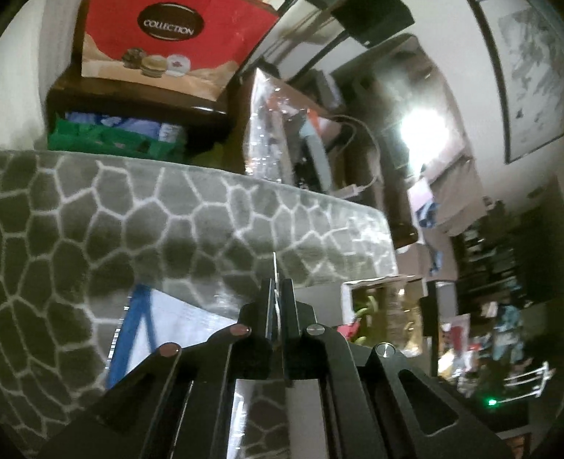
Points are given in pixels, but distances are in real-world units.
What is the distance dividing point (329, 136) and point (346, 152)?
0.077 metres

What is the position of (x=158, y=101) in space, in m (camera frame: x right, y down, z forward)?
(-0.244, -0.255, 0.346)

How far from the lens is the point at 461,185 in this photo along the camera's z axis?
1.074m

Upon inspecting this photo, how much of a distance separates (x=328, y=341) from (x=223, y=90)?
1.616 ft

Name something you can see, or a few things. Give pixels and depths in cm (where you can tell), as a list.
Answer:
- grey cobble-pattern blanket [97, 219]: 10.3 cm
- clear plastic packet [176, 321]
- red COLLECTION gift box [173, 40]

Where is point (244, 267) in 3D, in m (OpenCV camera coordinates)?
(-0.027, 0.027, 0.160)

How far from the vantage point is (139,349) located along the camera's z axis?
9.9 cm

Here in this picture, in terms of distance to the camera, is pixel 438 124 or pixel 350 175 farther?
pixel 438 124

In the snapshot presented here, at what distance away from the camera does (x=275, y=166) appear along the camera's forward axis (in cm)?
46.0

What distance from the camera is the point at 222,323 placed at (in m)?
0.136

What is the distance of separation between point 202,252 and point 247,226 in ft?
0.139

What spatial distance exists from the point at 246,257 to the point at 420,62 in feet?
3.123

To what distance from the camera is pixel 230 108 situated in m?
0.455

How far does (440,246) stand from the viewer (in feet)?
4.497

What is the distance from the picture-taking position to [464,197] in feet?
3.853

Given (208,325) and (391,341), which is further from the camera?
(391,341)

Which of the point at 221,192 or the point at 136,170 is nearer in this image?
the point at 136,170

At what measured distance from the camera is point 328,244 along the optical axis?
227 mm
